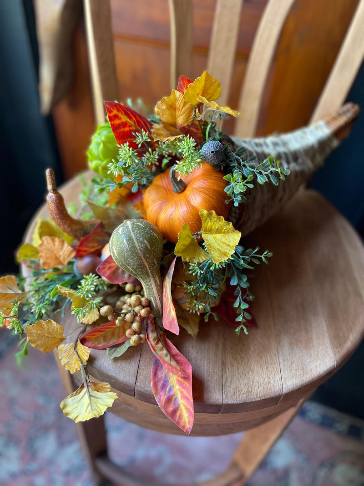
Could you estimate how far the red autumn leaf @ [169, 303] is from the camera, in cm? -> 48.5 cm
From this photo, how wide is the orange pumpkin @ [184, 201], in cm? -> 9.3 cm
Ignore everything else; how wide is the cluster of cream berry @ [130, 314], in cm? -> 5.3 cm
